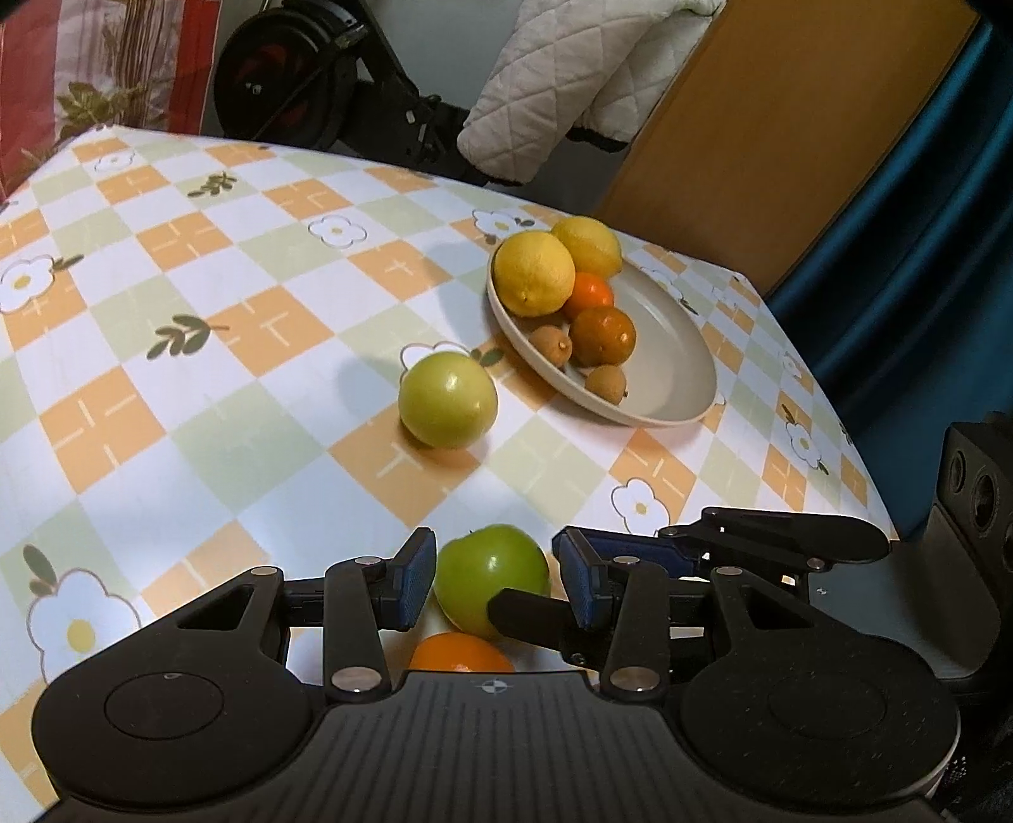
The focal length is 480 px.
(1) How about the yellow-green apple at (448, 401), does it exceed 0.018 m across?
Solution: yes
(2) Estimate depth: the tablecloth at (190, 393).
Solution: approximately 20 cm
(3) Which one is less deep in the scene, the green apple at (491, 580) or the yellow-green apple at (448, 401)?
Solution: the green apple
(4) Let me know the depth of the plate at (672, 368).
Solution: approximately 37 cm
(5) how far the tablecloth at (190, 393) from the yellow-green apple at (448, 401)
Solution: approximately 13 cm
